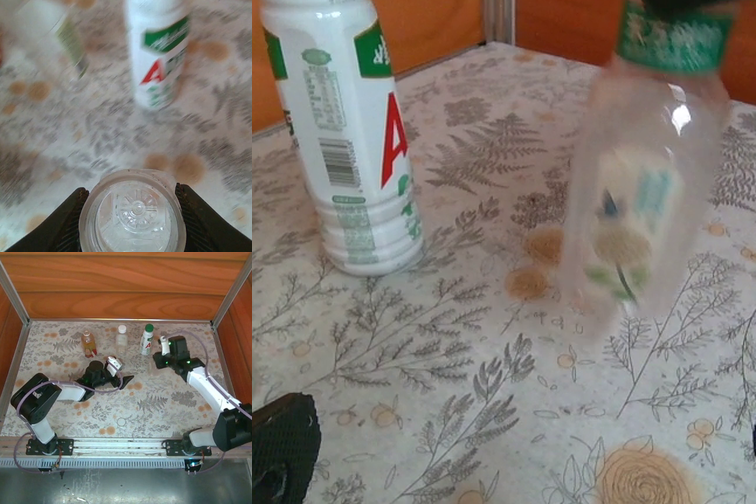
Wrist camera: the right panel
(1) At what distance from the camera does the white bottle at <345, 132> appear?
Solution: Maybe 236 mm.
(2) The point at <566, 501> vs the point at <590, 2>, which is nearer the lens?
Solution: The point at <566, 501> is the nearer one.
(3) Is the point at <733, 279> or is the point at <310, 498> the farther one from the camera?
Solution: The point at <733, 279> is the more distant one.
(4) What depth would a depth sensor at the camera report for the point at <355, 459>?
Solution: I'd say 214 mm.
(5) Estimate the camera's range to the point at <320, 283>.
Solution: About 302 mm from the camera.
(6) Measure the straight-line distance from the white bottle at <345, 132> to the point at <733, 279>.
Solution: They're about 256 mm apart.
